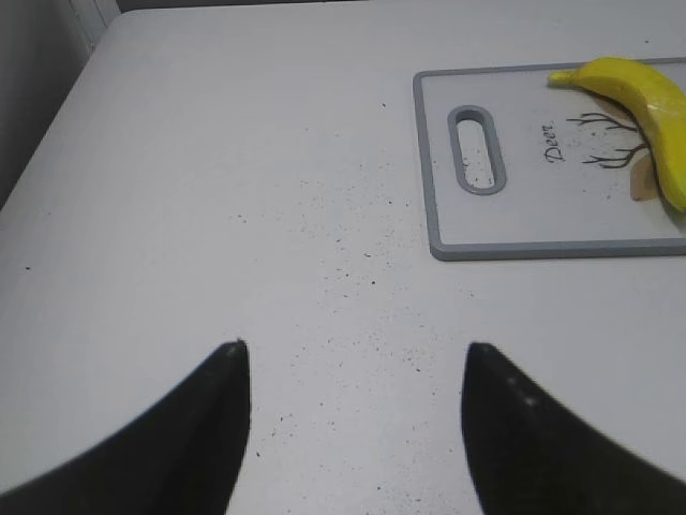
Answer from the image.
Operator: Is the banana located at the right of the gripper, in this picture? Return a boolean.
Robot: true
Operator: What's the end-effector-frame vertical offset between the gripper's line and the banana? (Unit: centimeters) Roughly is fine.
Robot: up: 3cm
Operator: Along the approach axis only, how far from the fingertips to the banana? (Unit: centimeters) Roughly is fine.
Robot: 35cm
